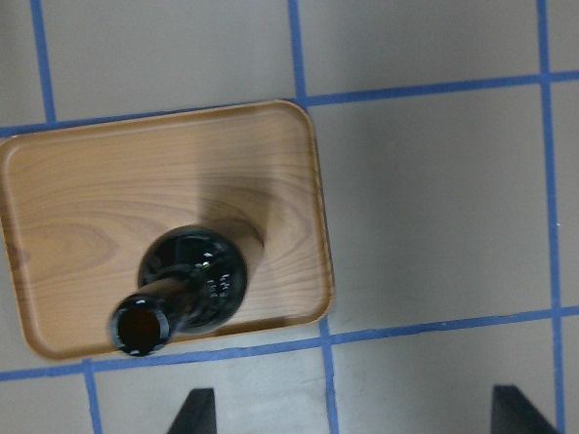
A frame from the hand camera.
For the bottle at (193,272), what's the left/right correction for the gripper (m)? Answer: 0.098 meters to the left.
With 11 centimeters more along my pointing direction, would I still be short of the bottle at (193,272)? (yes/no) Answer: Yes.
